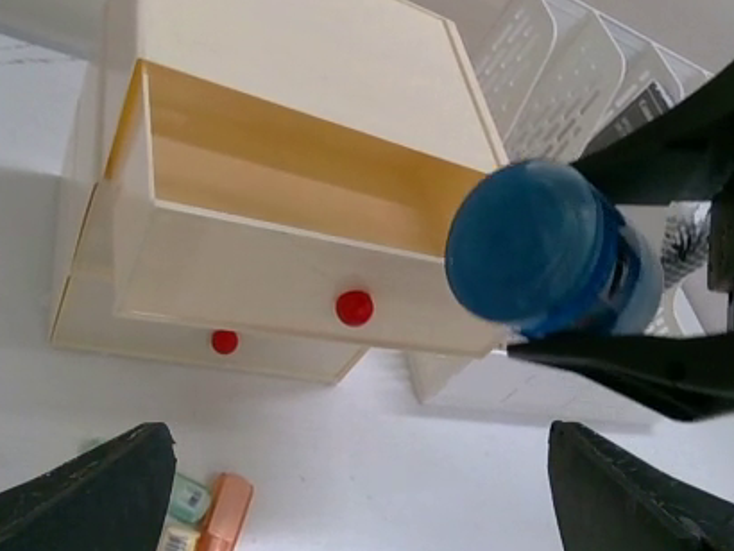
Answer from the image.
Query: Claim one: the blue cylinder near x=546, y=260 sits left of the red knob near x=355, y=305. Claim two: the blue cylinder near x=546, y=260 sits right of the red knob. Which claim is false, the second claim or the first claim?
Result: The first claim
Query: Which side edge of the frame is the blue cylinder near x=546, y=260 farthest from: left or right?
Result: Left
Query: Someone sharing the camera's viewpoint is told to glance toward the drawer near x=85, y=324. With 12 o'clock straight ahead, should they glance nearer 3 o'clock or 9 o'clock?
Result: 9 o'clock
